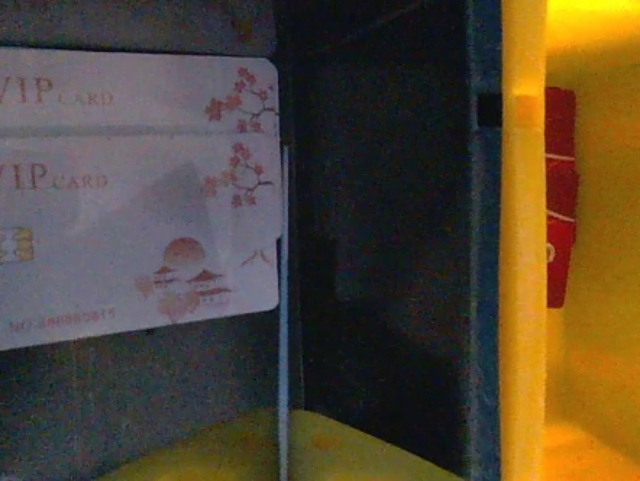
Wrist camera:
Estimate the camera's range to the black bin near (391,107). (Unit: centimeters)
13.4

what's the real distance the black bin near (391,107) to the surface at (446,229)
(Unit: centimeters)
3.2

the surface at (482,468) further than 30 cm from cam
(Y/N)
N

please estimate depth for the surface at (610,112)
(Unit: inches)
8.5

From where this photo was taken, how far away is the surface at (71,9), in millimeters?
113

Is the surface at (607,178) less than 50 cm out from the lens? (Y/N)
Y

